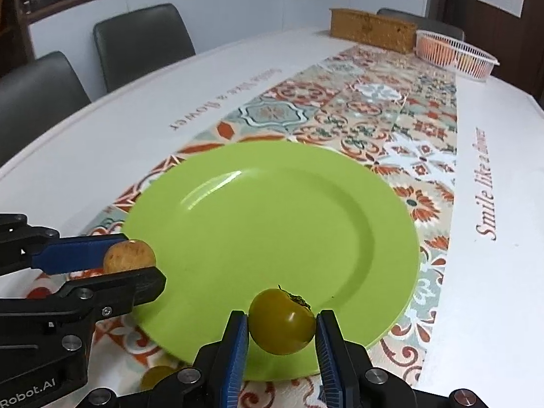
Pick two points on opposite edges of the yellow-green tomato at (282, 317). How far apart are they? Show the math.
Actual size ≈ 2.6 cm
Edge pixels: (266, 352), (293, 295)
Size in pixels = sqrt((293 - 266)^2 + (352 - 295)^2) = 63 px
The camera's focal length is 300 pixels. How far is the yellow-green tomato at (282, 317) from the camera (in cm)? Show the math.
Depth = focal length * actual size / size in pixels = 300 * 2.6 / 63 = 12.4 cm
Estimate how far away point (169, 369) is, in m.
0.15
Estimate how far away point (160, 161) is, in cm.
30.0
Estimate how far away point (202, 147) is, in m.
0.32
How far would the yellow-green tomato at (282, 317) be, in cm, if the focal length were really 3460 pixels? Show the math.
Depth = focal length * actual size / size in pixels = 3460 * 2.6 / 63 = 142.8 cm
